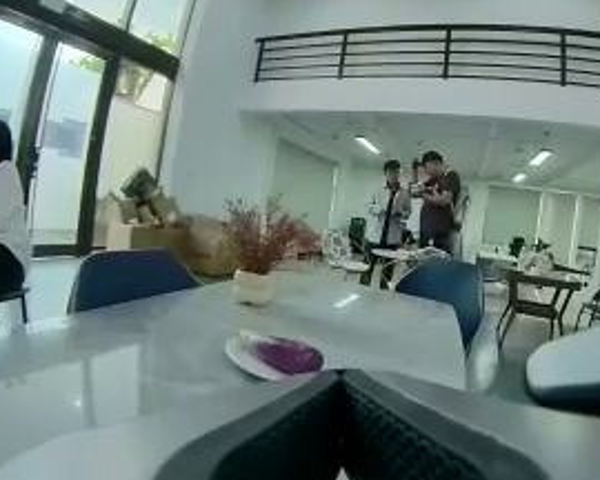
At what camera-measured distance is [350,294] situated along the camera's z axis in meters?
1.065

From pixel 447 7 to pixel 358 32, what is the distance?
4.215 feet

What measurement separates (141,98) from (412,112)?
11.352ft

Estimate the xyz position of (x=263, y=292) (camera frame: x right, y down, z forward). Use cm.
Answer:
(-9.0, 12.9, 82.7)

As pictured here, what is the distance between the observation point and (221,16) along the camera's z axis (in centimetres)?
430.1

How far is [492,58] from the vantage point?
3.482 m

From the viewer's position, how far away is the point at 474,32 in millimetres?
3523

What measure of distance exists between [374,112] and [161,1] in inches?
128.65

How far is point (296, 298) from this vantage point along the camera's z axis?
0.943 metres

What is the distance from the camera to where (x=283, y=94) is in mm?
4693

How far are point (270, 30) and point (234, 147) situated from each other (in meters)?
2.088

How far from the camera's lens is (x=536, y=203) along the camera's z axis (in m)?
6.138

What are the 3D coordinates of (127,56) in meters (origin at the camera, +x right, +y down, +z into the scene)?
(-2.134, -2.170, 3.553)

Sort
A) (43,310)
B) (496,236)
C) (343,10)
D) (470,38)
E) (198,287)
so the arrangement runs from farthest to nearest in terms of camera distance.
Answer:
1. (496,236)
2. (343,10)
3. (470,38)
4. (43,310)
5. (198,287)

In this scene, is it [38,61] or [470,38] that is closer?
[38,61]

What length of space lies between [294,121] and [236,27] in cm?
184.1

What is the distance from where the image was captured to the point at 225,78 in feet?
15.225

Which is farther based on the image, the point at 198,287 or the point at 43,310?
the point at 43,310

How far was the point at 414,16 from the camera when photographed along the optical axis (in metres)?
3.854

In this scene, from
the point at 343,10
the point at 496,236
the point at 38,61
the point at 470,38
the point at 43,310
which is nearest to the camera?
the point at 43,310

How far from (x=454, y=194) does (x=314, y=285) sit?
236.1 cm

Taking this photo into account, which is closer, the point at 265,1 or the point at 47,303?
the point at 47,303

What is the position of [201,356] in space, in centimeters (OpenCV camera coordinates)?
(-16.6, 19.5, 54.8)
